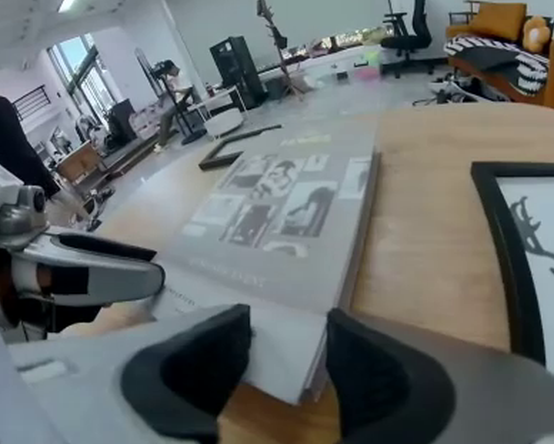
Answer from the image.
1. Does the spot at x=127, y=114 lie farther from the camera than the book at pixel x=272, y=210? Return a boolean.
true
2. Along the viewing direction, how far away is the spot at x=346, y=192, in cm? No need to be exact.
14 cm
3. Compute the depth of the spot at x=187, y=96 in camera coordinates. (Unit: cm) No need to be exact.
296 cm
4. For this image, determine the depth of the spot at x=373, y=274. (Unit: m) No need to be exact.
0.15 m
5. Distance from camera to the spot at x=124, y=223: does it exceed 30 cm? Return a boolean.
true
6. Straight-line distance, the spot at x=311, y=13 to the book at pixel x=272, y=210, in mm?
3744 mm
